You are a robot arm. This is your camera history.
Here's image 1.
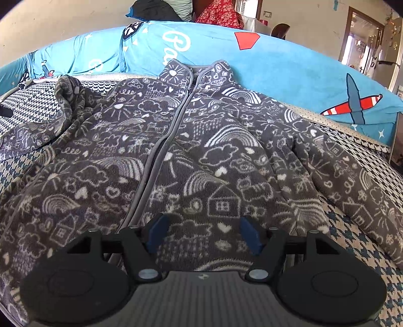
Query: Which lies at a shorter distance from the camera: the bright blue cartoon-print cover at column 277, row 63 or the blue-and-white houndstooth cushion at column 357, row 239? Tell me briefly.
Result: The blue-and-white houndstooth cushion is nearer.
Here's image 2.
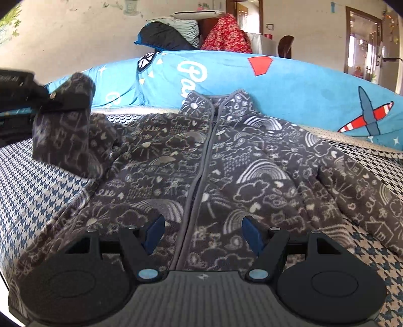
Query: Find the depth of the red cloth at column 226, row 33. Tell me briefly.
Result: About 1049 mm.
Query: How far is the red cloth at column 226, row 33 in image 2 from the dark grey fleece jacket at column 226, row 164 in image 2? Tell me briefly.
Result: About 1264 mm apart.
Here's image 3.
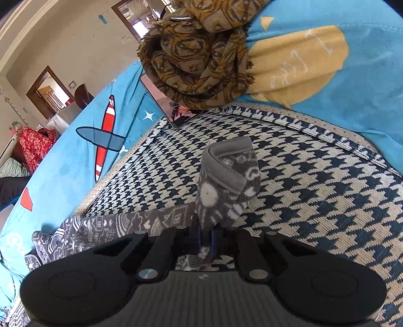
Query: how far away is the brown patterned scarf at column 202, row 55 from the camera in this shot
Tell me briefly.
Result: 193 mm, roughly.
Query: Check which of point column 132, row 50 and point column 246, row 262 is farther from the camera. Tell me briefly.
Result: Point column 132, row 50 is the more distant one.
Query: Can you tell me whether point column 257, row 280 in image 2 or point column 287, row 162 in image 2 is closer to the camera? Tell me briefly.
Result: Point column 257, row 280 in image 2 is nearer.
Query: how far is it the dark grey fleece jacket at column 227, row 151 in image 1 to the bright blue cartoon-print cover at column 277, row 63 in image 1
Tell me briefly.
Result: It's about 300 mm.
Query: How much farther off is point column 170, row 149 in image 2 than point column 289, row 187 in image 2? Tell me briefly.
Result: Looks like 104 mm.
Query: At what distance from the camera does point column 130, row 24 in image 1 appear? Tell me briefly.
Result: Close to 397 mm.
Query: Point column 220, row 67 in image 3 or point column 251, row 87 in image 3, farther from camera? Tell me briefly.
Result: That's point column 251, row 87 in image 3.
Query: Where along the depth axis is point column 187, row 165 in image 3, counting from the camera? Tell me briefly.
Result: Roughly 271 mm from the viewpoint.
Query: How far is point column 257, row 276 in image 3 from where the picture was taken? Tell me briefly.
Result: Around 55 mm.
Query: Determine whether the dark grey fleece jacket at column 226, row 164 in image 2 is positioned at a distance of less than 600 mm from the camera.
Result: yep
